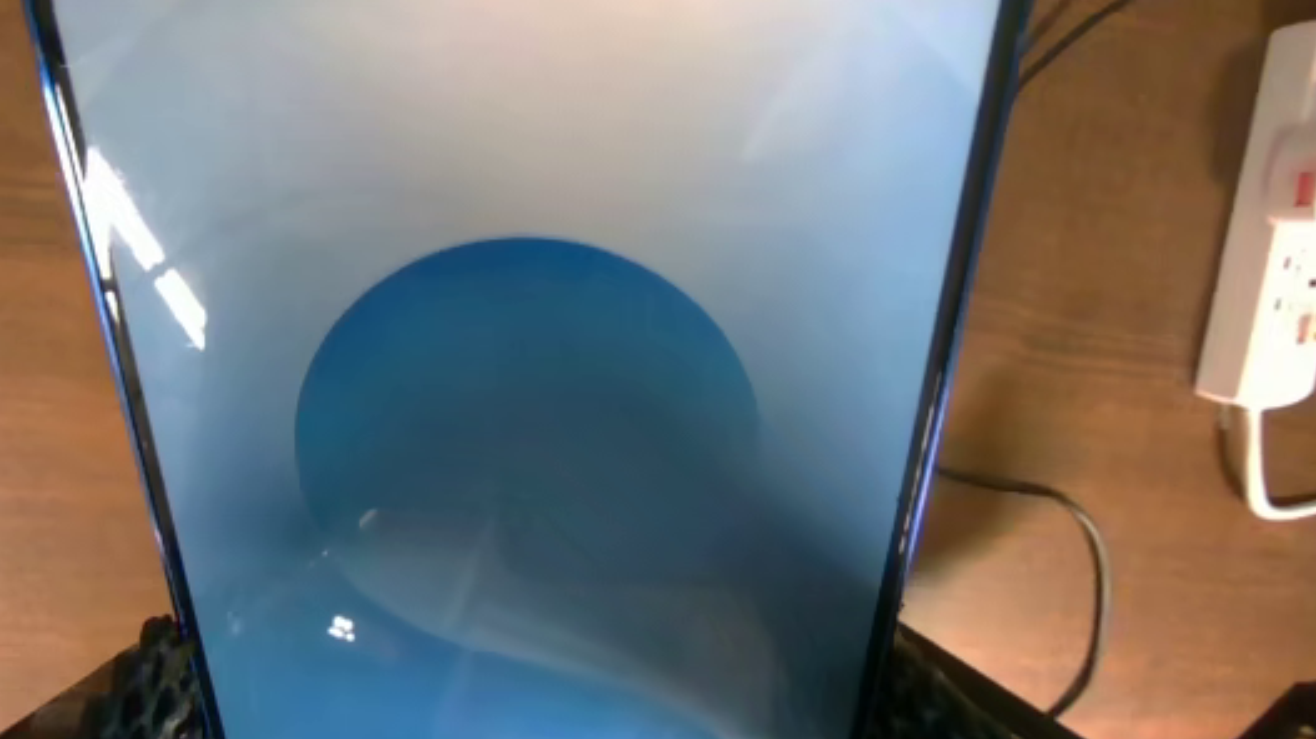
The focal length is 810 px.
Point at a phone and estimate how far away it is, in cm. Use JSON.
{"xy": [530, 193], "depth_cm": 6.8}
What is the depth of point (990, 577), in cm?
46.4
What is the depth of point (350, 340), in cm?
7.3
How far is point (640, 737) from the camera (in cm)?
9.0
